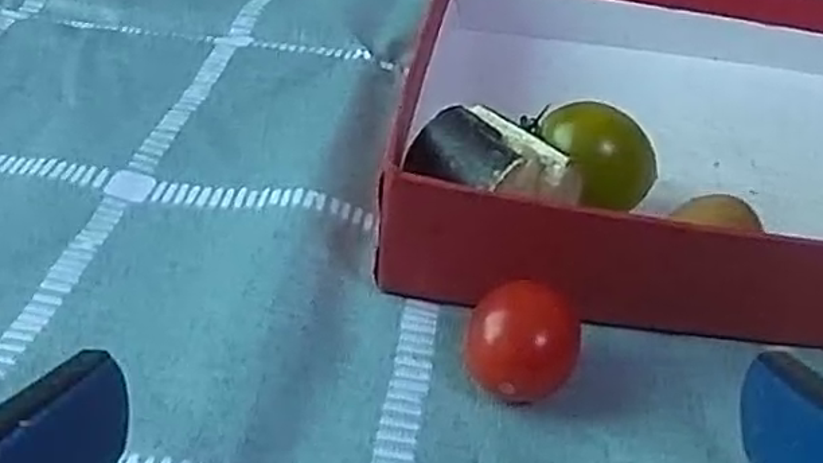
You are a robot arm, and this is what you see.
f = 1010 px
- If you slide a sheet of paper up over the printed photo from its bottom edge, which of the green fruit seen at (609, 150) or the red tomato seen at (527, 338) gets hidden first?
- the red tomato
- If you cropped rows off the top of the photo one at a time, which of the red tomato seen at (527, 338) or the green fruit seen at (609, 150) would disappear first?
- the green fruit
